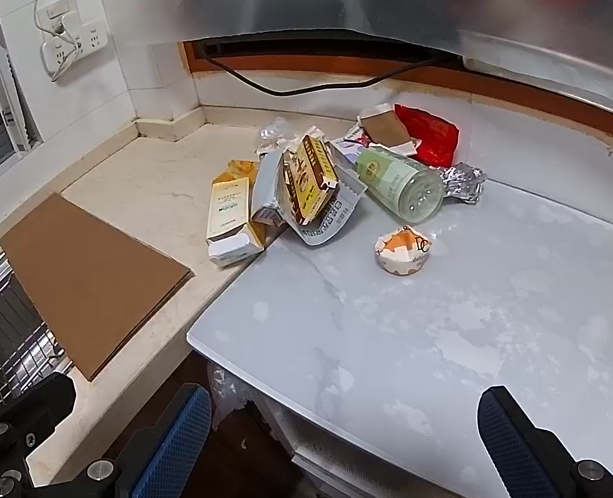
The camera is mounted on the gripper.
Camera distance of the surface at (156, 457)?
0.084 m
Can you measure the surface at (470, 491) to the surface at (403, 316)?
0.185 m
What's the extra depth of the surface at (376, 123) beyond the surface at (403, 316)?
0.197 m
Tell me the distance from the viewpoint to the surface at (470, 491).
0.234 m
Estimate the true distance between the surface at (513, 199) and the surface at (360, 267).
0.262 m
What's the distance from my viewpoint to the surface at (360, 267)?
0.433 m
